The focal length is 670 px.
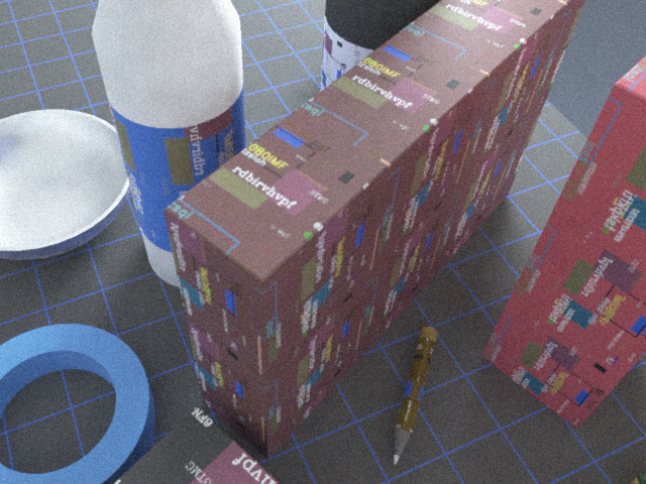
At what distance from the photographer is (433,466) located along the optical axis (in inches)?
15.57

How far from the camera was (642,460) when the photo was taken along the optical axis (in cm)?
40.6

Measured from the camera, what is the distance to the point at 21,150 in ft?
1.69

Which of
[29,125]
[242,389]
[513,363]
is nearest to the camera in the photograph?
[242,389]

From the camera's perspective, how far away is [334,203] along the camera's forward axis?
0.27m

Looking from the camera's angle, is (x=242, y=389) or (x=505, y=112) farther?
(x=505, y=112)

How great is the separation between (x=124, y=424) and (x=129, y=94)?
18.4 centimetres

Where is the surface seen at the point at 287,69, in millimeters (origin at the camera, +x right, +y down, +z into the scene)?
(-34, -162, 622)

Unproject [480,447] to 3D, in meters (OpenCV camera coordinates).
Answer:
(0.094, 0.123, 0.405)

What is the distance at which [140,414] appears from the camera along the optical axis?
1.243ft

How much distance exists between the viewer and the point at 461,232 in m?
0.47

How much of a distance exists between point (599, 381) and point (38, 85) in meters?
0.51

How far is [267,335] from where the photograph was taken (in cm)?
28.2

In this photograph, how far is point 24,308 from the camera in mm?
446

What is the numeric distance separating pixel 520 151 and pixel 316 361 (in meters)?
0.23

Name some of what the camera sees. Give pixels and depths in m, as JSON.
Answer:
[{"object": "box", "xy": [356, 206], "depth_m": 0.284}, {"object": "pen", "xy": [414, 389], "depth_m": 0.413}]

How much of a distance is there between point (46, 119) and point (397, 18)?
0.963 feet
